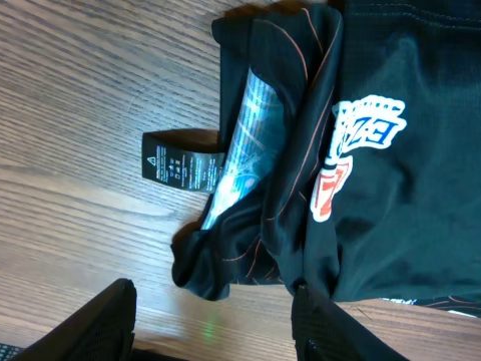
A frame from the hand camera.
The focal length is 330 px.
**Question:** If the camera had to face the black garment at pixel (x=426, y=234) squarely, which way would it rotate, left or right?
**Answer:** right

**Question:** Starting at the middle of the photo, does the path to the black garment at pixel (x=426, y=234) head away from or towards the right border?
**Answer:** towards

